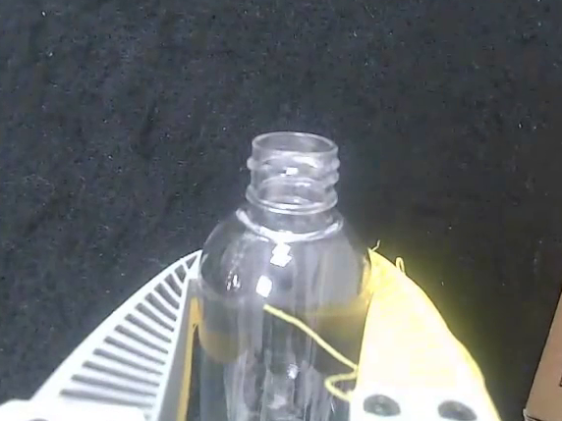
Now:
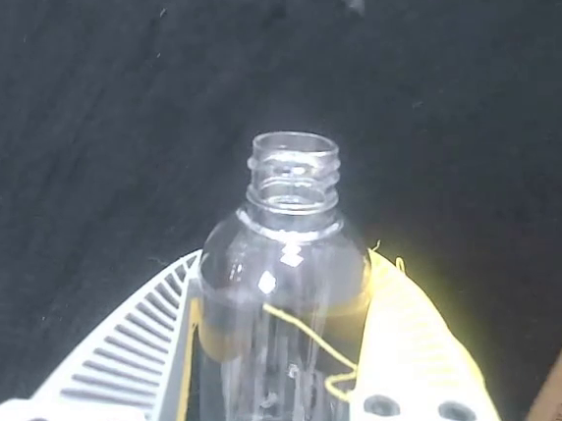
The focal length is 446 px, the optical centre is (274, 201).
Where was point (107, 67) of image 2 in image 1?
out of view
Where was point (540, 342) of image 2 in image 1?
[527, 268]
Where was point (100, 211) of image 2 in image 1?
[15, 234]
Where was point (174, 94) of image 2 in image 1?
[72, 93]
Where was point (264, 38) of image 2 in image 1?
[159, 13]
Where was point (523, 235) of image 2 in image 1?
[483, 157]
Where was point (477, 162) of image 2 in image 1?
[417, 92]
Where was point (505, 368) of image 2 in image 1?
[493, 304]
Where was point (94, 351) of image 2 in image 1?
on the gripper
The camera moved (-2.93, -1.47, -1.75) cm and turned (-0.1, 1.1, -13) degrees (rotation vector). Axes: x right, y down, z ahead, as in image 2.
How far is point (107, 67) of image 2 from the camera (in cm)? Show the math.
Match in image 1: out of view, so can't triangulate
Depth by eye ≈ 19.8 cm
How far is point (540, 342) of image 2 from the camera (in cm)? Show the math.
Match in image 1: (527, 268)
Lens distortion: small
With the camera's turn undone = (527, 268) rotated by (0.1, -1.1, 13) degrees = (495, 320)
Parallax in x = 495 - 540 = -45 px
Pixels from centre = 495 - 274 = 221 px
Depth = (focal length * move right - pixels from centre * move ahead) / parallax = (446 * (-2.93) - 221 * (-1.75)) / (-45) = (-1306.78 - (-386.75)) / (-45) = -920.03 / (-45) = 20.4 cm
